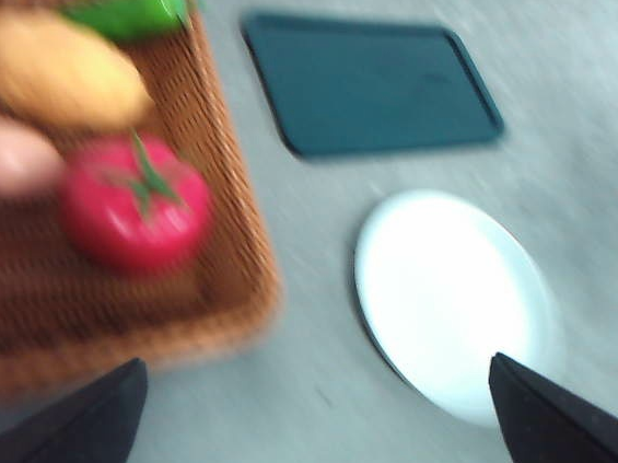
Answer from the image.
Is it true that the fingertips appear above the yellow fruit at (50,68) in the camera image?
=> no
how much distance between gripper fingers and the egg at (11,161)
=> 256 mm
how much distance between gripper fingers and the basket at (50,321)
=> 237 mm
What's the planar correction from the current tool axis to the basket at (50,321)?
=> 161 mm to the left, then 72 mm down
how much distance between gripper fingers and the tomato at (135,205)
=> 186 mm
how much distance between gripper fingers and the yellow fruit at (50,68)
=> 278 mm
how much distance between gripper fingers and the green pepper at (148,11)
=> 320 mm
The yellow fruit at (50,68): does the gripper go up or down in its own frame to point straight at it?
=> up
